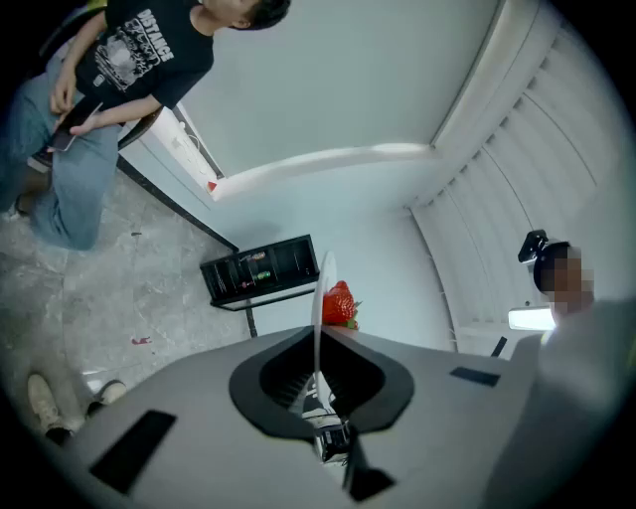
**Question:** Say the depth of the surface at (417,151). Use feet. Answer in JSON.
**Answer:** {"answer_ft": 3.5}

**Question:** So how far away from us is the surface at (303,188) in this picture? Use feet. Answer in JSON.
**Answer:** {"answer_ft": 4.0}

**Question:** How far is the surface at (290,188) from the surface at (264,215)? Use feet. Answer in JSON.
**Answer:** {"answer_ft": 1.5}

**Question:** What is the distance between the camera and the surface at (255,267)? Use feet. Answer in JSON.
**Answer:** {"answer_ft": 4.9}

